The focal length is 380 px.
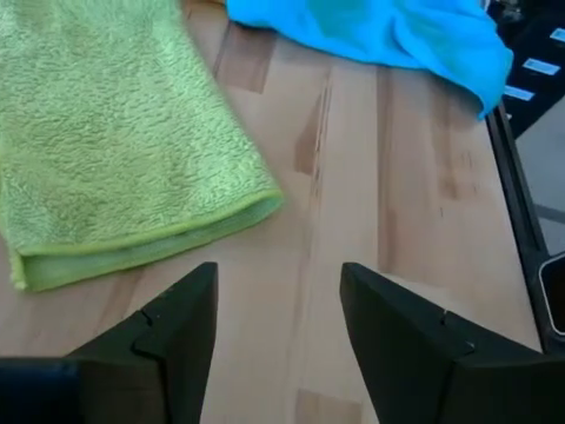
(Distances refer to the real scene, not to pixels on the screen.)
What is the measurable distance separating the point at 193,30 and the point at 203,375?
0.283m

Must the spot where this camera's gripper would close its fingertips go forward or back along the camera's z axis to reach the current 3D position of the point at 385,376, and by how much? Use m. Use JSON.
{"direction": "back", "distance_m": 0.028}

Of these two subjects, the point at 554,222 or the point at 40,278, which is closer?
the point at 40,278

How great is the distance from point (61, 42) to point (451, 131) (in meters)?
0.287

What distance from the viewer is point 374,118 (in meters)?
0.288

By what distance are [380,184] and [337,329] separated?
104 millimetres

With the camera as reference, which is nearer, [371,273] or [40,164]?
[371,273]

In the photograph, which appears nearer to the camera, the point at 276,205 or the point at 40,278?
the point at 40,278

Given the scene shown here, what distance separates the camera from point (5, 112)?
0.666ft

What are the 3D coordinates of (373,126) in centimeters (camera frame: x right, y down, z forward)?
(6.5, -6.2, 28.2)

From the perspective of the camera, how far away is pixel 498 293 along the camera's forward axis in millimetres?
225

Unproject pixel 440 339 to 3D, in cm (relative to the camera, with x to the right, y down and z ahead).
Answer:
(2.6, 2.1, 6.6)

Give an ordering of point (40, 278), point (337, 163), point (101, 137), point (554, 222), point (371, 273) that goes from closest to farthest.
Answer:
point (371, 273) < point (40, 278) < point (101, 137) < point (337, 163) < point (554, 222)

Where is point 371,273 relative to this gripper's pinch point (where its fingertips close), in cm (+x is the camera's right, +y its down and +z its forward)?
(2.2, -0.4, -1.0)

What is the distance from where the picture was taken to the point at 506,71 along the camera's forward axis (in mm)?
334

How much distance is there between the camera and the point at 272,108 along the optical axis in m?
0.266

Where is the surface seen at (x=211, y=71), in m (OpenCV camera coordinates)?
(-0.051, -0.101, 0.270)

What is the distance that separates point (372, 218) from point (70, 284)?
0.548 feet

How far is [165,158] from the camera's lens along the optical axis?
217mm

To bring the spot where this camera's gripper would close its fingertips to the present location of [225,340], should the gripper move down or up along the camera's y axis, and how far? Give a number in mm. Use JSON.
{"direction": "down", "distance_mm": 38}

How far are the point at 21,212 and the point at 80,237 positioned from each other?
30 millimetres

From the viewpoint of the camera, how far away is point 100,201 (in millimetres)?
190

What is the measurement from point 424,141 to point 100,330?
0.804 ft

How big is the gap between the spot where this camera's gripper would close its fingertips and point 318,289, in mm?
91

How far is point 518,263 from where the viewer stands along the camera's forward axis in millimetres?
242

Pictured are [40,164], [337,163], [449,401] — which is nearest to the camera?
[449,401]

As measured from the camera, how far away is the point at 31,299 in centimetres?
15.7
